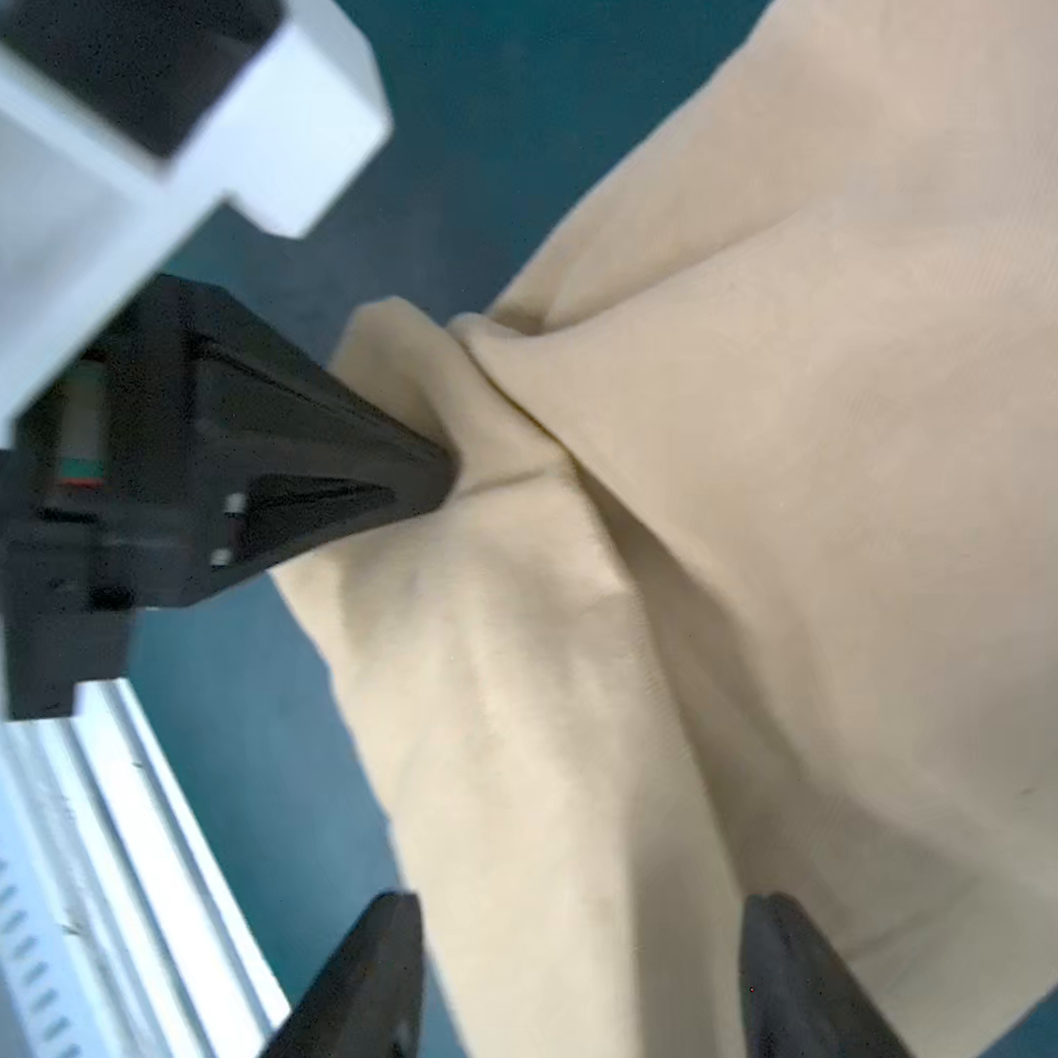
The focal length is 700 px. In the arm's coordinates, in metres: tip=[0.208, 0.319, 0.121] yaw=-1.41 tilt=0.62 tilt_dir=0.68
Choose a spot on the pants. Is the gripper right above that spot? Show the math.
Pants: pixel (952, 468)
Going straight down, the gripper lands at: (682, 760)
Gap right in the image ≈ 0.065 m
Gap up in the image ≈ 0.072 m
Image right, in the arm's axes = (cos(yaw), sin(yaw)) = (cos(-1.41), sin(-1.41)) = (0.160, -0.987)
Image up, in the arm's axes = (-sin(yaw), cos(yaw)) = (0.987, 0.160)
Move = gap right × image right + gap up × image up = 0.065 × (0.160, -0.987) + 0.072 × (0.987, 0.160) = (0.081, -0.053) m
Goal = tip + move = (0.208, 0.319) + (0.081, -0.053) = (0.289, 0.266) m
Length of the move = √(0.081² + (-0.053)²) = 0.097 m
Lined up (within 0.02 m)? 0.097 ≥ 0.02, so no
